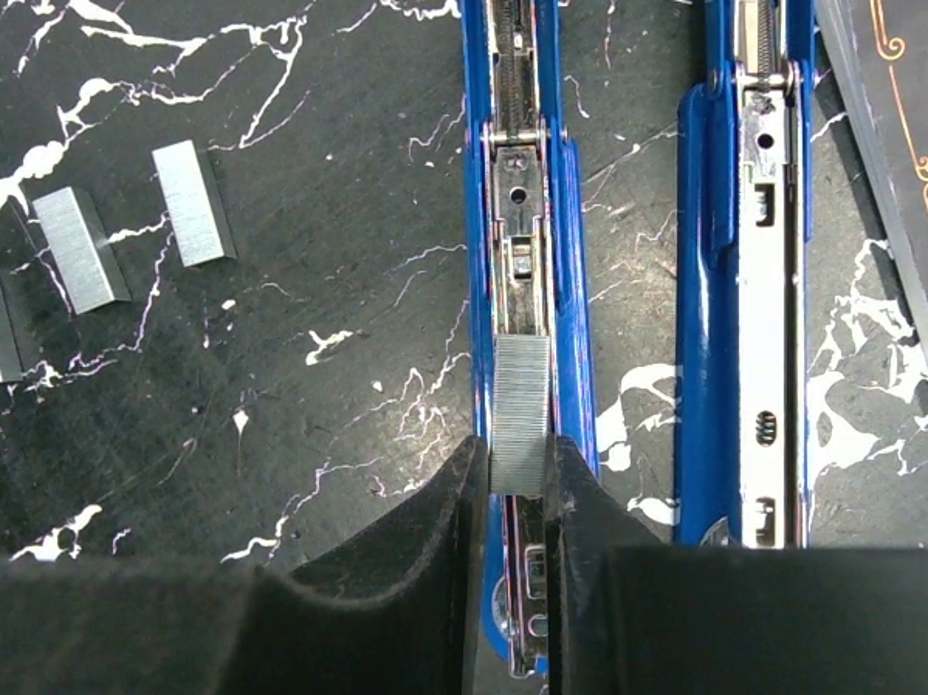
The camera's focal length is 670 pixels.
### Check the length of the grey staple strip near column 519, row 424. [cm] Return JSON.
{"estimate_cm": 4}

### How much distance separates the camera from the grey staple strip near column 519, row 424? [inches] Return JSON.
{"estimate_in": 6}

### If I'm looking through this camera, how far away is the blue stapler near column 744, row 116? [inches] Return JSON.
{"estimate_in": 6}

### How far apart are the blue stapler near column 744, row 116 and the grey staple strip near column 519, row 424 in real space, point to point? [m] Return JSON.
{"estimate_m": 0.09}

